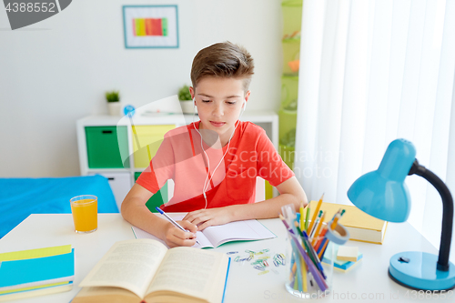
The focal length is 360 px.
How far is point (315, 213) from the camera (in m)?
0.680
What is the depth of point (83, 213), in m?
0.966
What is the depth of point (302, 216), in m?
0.661
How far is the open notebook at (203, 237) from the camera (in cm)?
93.0
